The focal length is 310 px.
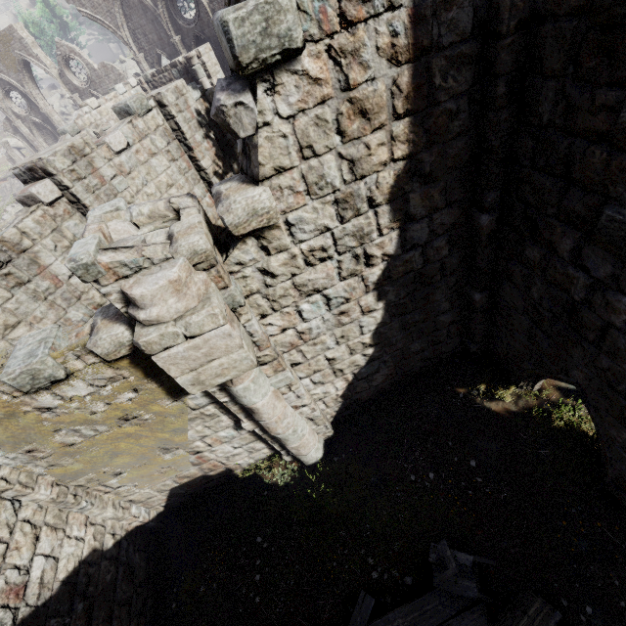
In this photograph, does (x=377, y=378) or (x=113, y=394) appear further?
(x=377, y=378)

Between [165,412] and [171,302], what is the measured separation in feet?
10.1

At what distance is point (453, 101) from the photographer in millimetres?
3680

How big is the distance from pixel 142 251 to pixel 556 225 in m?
4.90

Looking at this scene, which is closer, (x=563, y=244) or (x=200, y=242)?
(x=200, y=242)

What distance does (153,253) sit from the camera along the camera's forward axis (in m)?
3.42

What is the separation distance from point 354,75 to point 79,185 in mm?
6898

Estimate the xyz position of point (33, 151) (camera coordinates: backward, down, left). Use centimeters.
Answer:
(-3191, -1650, 2847)

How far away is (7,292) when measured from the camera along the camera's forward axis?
6281mm

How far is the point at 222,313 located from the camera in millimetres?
3617

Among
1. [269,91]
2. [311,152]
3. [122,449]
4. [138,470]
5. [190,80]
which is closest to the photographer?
[269,91]

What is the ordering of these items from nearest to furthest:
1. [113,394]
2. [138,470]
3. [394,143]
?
[394,143] < [113,394] < [138,470]

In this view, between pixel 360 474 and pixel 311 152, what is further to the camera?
pixel 360 474

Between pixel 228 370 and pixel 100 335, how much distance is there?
5.82 ft

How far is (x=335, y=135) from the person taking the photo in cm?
351

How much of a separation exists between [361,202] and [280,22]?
2.01 metres

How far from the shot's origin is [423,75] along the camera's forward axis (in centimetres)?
341

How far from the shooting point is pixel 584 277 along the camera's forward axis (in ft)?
12.5

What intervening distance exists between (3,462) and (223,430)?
11.6 feet

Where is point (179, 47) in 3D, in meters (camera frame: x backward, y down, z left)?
(-23.12, -19.62, 9.86)

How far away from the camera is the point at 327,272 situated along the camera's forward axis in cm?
469

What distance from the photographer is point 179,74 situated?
18.3 metres

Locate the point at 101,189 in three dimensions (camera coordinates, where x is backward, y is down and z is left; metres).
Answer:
(-7.50, -2.97, 5.08)
